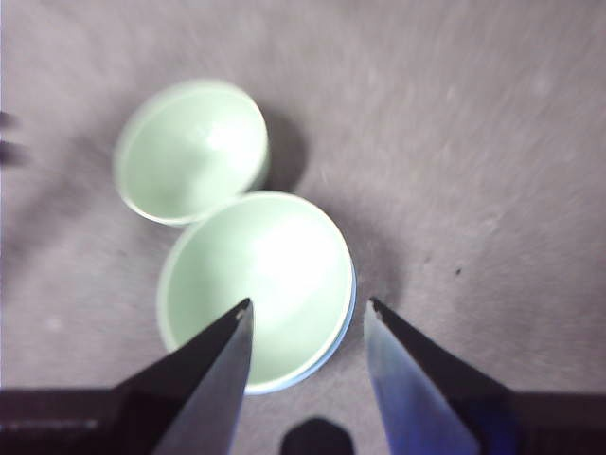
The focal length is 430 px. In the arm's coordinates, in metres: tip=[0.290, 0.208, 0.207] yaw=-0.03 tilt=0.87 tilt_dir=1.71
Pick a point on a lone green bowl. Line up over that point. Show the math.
Lone green bowl: at (189, 150)
Spot straight below the gripper: (362, 389)
Offset right in the picture ≈ -0.153 m
Offset up in the picture ≈ 0.215 m
Picture right, in the arm's axes = (cos(yaw), sin(yaw)) = (cos(-0.03), sin(-0.03)) = (1.000, -0.030)
Picture up, in the arm's axes = (-sin(yaw), cos(yaw)) = (0.030, 1.000)
Move = offset right × picture right + offset up × picture up = -0.153 × (1.000, -0.030) + 0.215 × (0.030, 1.000) = (-0.147, 0.220) m
Target = tip + move = (0.290, 0.208) + (-0.147, 0.220) = (0.143, 0.428) m
Length of the move = √((-0.147)² + 0.220²) = 0.265 m
Lined up already (within 0.02 m)? 0.265 ≥ 0.02, so no
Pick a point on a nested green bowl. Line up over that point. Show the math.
Nested green bowl: at (254, 284)
Spot straight below the gripper: (362, 389)
Offset right in the picture ≈ -0.083 m
Offset up in the picture ≈ 0.081 m
Picture right, in the arm's axes = (cos(yaw), sin(yaw)) = (cos(-0.03), sin(-0.03)) = (1.000, -0.030)
Picture up, in the arm's axes = (-sin(yaw), cos(yaw)) = (0.030, 1.000)
Move = offset right × picture right + offset up × picture up = -0.083 × (1.000, -0.030) + 0.081 × (0.030, 1.000) = (-0.081, 0.083) m
Target = tip + move = (0.290, 0.208) + (-0.081, 0.083) = (0.209, 0.291) m
Length of the move = √((-0.081)² + 0.083²) = 0.116 m
Lined up already (within 0.02 m)? 0.116 ≥ 0.02, so no
